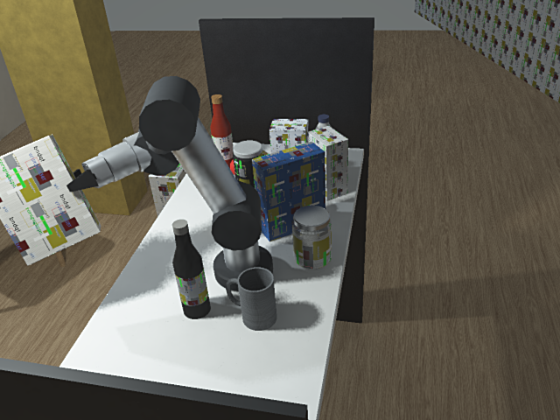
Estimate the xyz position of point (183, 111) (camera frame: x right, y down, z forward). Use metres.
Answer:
(-0.173, -0.177, 0.974)

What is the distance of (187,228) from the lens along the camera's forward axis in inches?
41.35

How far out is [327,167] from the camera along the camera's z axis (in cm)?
143.2

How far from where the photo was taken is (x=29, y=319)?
2.43 metres

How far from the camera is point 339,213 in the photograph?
144.3 cm

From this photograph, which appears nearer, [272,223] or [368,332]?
[272,223]

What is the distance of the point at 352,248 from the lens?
2.09 m

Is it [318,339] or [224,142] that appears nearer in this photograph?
[318,339]

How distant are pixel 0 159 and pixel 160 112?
33.8 centimetres

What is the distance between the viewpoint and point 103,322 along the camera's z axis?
116.3 centimetres

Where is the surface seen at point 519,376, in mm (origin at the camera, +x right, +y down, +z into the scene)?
(890, 620, 2050)

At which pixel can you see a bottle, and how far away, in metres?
(190, 274), 1.084 metres

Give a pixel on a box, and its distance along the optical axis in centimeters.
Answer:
(289, 185), 129.7 centimeters

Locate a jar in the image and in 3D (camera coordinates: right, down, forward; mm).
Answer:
[311, 237], at (70, 61, 1206)

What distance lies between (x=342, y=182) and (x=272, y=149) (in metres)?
0.21

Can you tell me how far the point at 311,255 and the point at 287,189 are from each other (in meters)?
0.17

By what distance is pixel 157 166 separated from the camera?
117.8cm

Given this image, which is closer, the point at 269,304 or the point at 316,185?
the point at 269,304

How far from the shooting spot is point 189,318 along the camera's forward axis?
45.58 inches

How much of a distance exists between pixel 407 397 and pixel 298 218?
1110 millimetres
